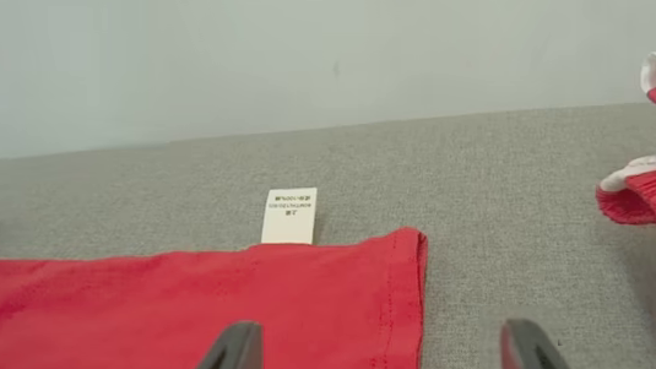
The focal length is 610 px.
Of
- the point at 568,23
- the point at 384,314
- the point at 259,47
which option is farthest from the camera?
the point at 259,47

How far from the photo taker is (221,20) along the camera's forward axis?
561 millimetres

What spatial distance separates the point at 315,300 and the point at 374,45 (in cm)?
33.9

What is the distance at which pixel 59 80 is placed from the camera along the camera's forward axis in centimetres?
61.9

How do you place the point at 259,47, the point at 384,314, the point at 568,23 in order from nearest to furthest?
the point at 384,314 < the point at 568,23 < the point at 259,47

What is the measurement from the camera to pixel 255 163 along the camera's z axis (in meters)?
0.400

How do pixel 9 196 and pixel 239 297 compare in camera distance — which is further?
pixel 9 196

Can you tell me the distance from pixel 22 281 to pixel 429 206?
0.652 feet

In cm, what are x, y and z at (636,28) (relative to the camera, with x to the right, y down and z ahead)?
(25.7, -13.0, 49.7)

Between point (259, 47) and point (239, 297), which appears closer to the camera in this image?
point (239, 297)

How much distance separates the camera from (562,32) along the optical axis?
51.2 cm

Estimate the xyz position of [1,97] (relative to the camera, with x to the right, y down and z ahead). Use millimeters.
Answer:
(-314, -81, 639)

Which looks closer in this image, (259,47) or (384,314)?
(384,314)

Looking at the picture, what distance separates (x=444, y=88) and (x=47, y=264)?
14.57 inches

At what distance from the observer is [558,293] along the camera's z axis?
0.240 metres

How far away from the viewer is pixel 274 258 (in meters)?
0.287

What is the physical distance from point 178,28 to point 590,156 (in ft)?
1.255

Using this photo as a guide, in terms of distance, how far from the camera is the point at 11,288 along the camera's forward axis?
0.957 ft

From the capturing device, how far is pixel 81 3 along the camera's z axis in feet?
1.884

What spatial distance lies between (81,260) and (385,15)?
13.14 inches

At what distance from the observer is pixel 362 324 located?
0.241m

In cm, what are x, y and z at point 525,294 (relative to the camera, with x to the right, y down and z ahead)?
(8.3, 4.6, 24.4)

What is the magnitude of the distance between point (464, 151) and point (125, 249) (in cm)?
20.1
